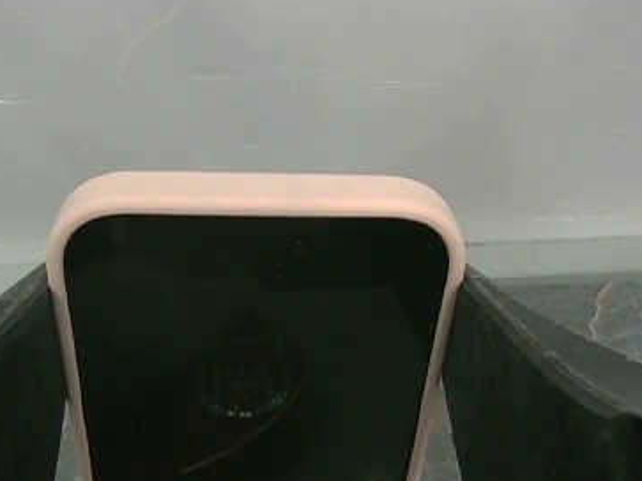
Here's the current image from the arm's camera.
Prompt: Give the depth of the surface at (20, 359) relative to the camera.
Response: 10.5 cm

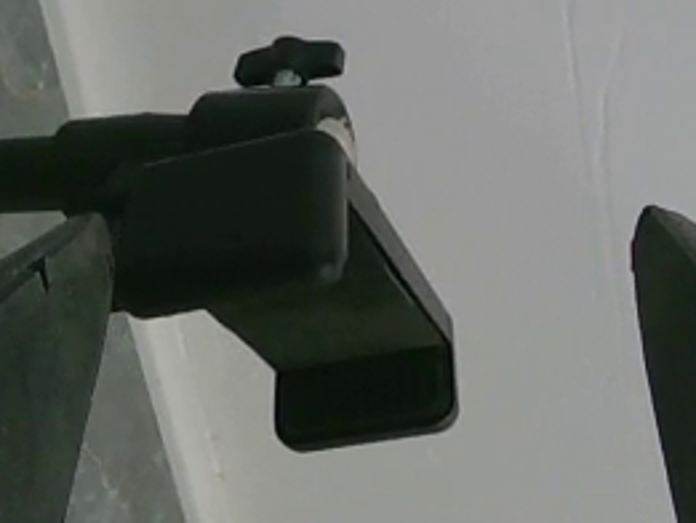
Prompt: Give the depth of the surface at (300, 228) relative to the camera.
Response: 15.3 cm

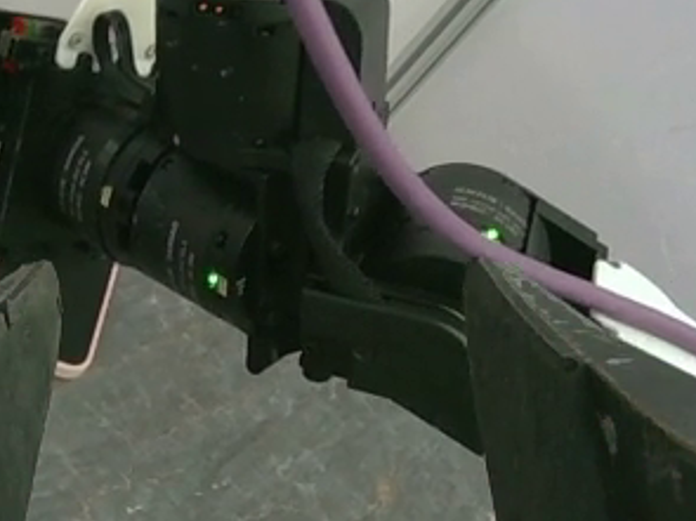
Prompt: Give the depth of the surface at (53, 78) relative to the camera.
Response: 32.6 cm

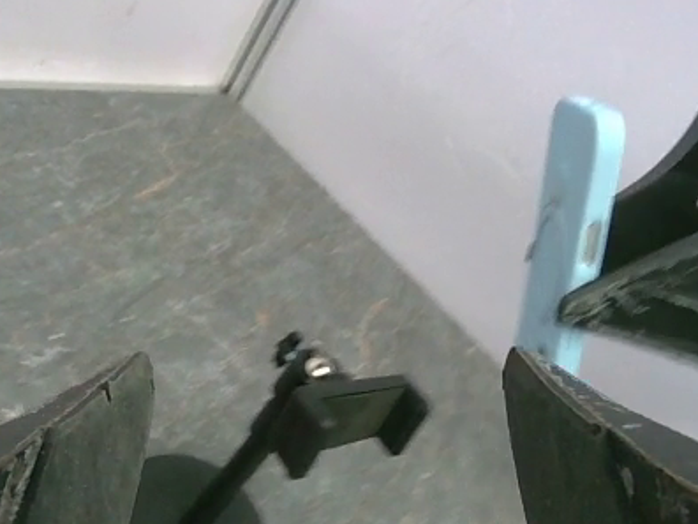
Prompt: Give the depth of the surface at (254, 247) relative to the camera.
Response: 70.0 cm

